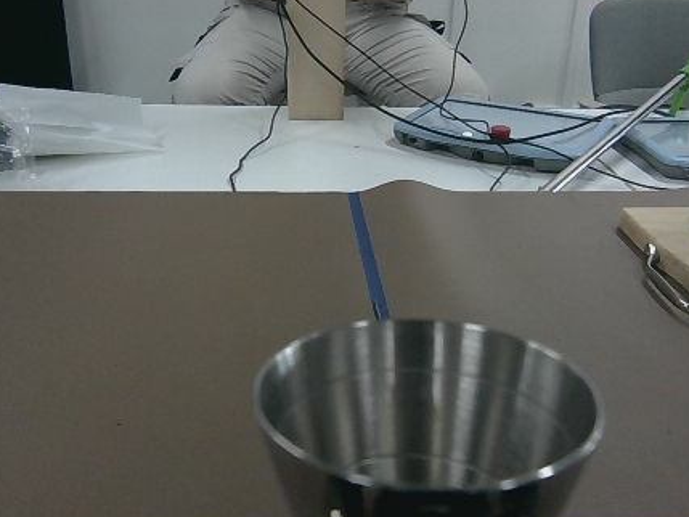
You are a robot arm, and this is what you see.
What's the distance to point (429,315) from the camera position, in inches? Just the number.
19.0
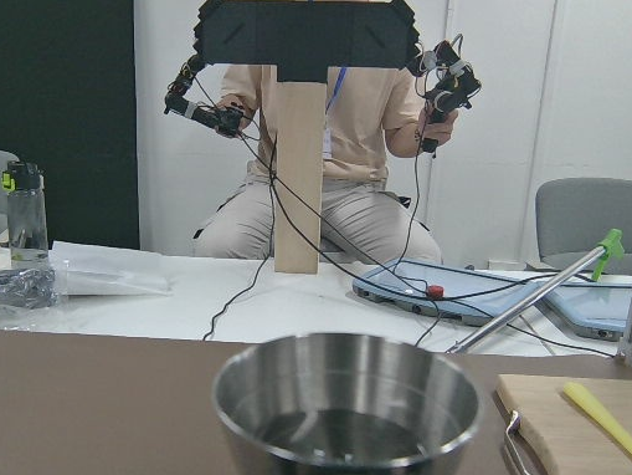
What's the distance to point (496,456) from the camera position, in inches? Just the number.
17.8
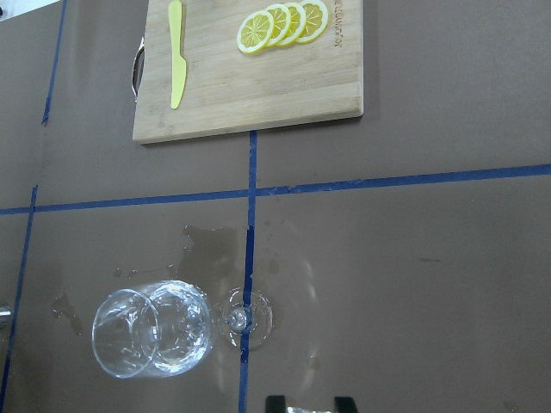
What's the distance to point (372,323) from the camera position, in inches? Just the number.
16.3
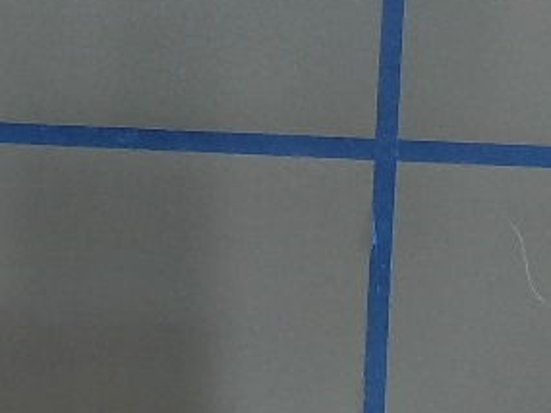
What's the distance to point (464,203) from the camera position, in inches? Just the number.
16.5
